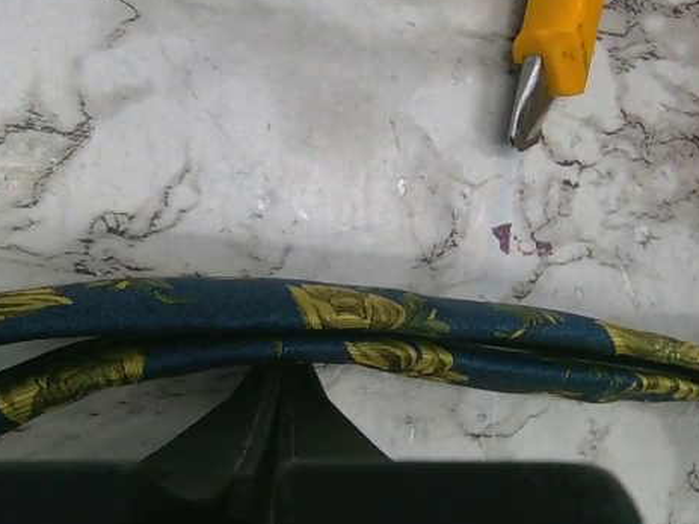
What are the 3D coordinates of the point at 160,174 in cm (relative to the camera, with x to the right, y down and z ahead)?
(-4.4, -2.0, 13.6)

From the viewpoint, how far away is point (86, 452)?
131mm

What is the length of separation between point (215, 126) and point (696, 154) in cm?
17.8

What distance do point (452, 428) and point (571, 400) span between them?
49 millimetres

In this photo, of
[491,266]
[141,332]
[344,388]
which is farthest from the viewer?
[491,266]

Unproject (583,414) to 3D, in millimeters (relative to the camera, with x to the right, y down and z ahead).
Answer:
(80, 52, 204)

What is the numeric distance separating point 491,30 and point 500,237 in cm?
6.1

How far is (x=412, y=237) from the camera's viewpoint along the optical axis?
16.9cm

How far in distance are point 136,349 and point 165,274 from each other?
38 millimetres

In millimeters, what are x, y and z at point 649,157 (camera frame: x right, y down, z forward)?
(104, -36, 212)

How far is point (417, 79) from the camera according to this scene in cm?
16.7

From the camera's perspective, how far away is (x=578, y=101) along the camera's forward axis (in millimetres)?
196

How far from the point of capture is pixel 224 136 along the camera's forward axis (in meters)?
0.14

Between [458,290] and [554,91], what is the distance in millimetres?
63

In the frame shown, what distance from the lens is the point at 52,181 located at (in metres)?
0.13

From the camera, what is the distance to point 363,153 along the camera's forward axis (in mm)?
161

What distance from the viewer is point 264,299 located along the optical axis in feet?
0.36

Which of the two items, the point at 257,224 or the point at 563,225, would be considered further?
the point at 563,225

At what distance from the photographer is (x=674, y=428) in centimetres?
22.6

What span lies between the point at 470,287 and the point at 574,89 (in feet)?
0.21

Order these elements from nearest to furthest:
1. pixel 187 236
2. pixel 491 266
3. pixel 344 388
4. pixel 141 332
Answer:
pixel 141 332, pixel 187 236, pixel 344 388, pixel 491 266

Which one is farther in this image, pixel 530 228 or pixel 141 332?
pixel 530 228

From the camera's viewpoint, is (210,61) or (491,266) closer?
(210,61)
